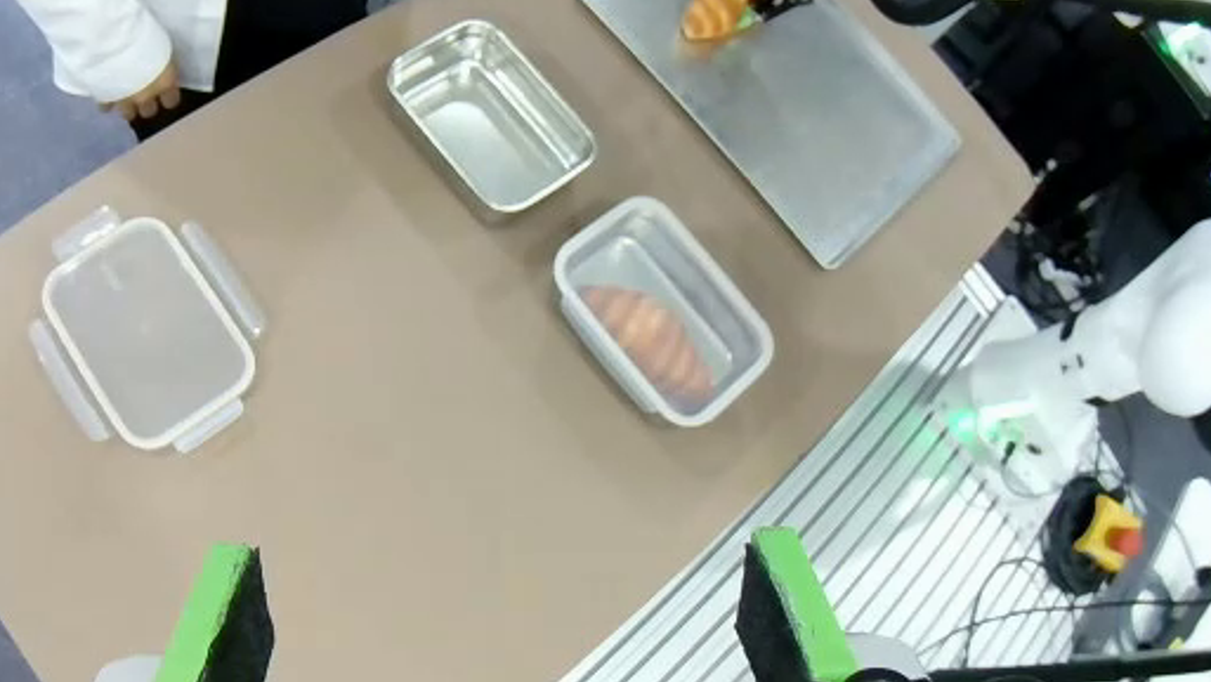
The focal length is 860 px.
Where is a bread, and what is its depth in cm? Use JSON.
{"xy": [716, 8], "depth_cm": 86.7}
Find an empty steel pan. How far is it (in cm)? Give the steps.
Location: (487, 119)
Endpoints: (425, 42), (556, 191)
Size in pixels = √((556 − 425)² + (191 − 42)²) = 198 px
Real size ≈ 18.8 cm
Depth = focal length × real size ÷ size in pixels = 860 × 18.8 ÷ 198 = 81.7 cm
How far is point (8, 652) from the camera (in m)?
1.316
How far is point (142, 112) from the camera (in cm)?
77.8
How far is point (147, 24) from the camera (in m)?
0.678
